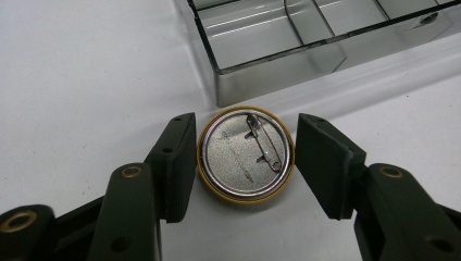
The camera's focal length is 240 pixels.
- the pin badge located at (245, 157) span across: 4.0 cm.
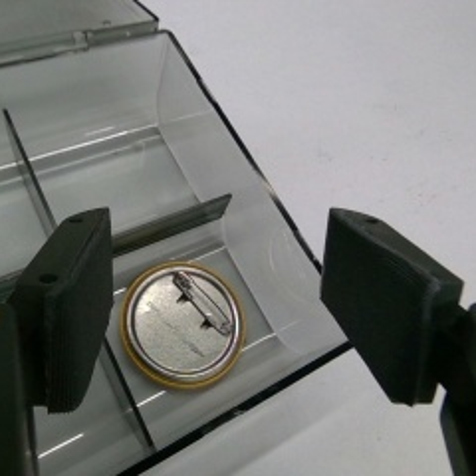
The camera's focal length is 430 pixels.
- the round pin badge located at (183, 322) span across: 4.4 cm.
